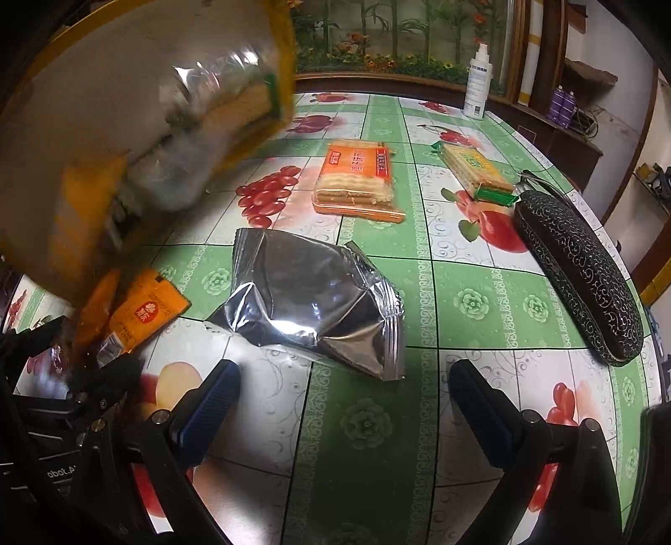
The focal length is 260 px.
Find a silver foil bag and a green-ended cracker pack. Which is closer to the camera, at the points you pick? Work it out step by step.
Silver foil bag: pixel (319, 302), depth ≈ 11.3 cm
Green-ended cracker pack: pixel (478, 176), depth ≈ 18.6 cm
Comparison: 11.3 < 18.6
Answer: silver foil bag
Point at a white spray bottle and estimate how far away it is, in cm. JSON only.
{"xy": [478, 88], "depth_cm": 33.1}
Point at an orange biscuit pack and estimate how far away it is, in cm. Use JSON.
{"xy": [357, 180], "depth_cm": 17.1}
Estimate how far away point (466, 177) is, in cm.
20.2
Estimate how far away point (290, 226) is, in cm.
17.5
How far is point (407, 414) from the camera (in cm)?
10.3
